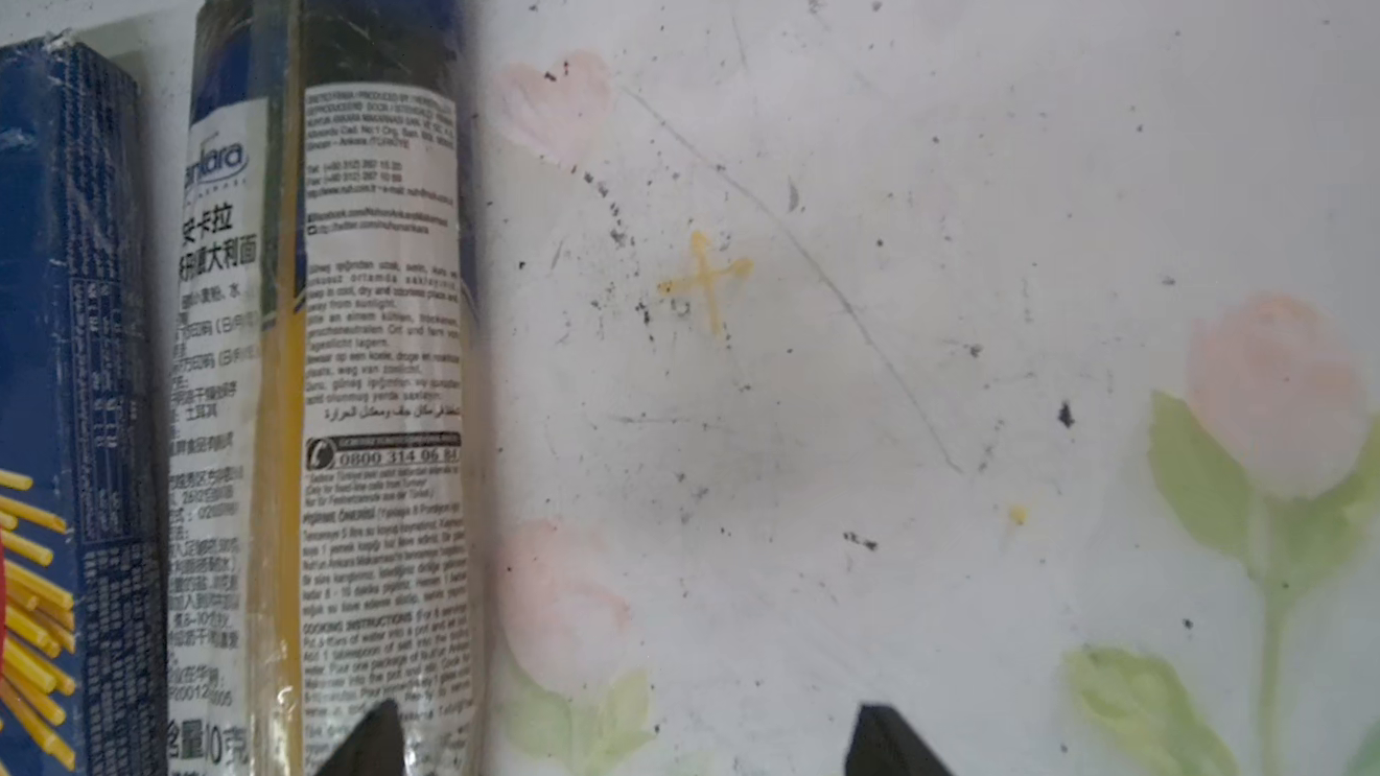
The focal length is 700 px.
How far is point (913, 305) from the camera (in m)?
0.18
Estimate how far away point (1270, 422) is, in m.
0.17
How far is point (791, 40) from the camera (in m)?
0.19
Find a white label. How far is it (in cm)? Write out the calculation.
Pixel: (387, 625)
Edge pixels: (302, 504), (460, 504)
Span in the image = 460 − 302 = 158 px
Physical span ≈ 3.4 cm
Distance from the camera = focal length × physical span / span in the image = 700 × 3.4 / 158 = 15.1 cm
